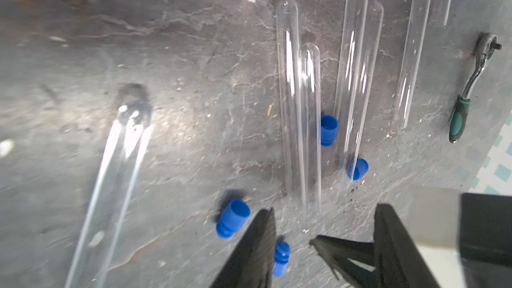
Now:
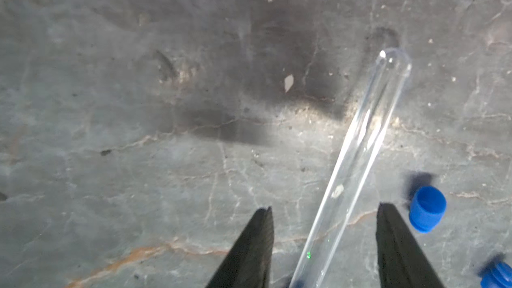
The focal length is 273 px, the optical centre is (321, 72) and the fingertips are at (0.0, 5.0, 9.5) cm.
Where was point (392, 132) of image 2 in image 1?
[154, 169]
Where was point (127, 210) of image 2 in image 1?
out of view
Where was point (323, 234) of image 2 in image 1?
[85, 287]
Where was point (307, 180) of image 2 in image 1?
[53, 240]
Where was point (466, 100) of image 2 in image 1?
[224, 129]
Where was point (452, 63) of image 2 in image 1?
[204, 103]
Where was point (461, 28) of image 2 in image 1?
[207, 76]
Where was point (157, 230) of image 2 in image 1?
out of view
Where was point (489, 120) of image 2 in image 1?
[247, 141]
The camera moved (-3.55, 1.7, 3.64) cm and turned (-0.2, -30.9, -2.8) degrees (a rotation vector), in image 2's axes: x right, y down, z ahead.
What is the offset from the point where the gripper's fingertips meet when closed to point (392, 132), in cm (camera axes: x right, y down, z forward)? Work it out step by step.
In image 1: (154, 169)
Lens distortion: small
Corrected for the turn = (154, 169) rotated by (0.2, 30.9, 2.8) degrees = (315, 150)
Parallax in x = 315 - 392 = -77 px
Pixels from centre = 315 - 321 = -6 px
Depth = (focal length * move right - pixels from centre * move ahead) / parallax = (273 * (-3.55) - (-6) * 3.64) / (-77) = (-969.15 - (-21.84)) / (-77) = -947.31 / (-77) = 12.3 cm
Right of the camera = (x - centre x) * depth / focal length = (392 - 321) * 12.3 / 273 = 3.2 cm
Down from the camera = (y - centre y) * depth / focal length = (132 - 72) * 12.3 / 273 = 2.7 cm
Offset = (right, down, depth) - fingertips = (3.2, 2.7, 12.3) - (0.0, 5.0, 9.5) = (3.2, -2.3, 2.8) cm
Is that point where the fingertips would close? no
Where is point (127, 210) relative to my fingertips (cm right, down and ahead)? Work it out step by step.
In image 1: out of view, so can't triangulate
Estimated depth ~ 11.4 cm
Right of the camera ~ -8.1 cm
Down from the camera ~ 5.4 cm
Offset = (right, down, depth) - fingertips = (-8.1, 5.4, 11.4) - (0.0, 5.0, 9.5) = (-8.1, 0.4, 1.9) cm
Is that point where the fingertips would close? no
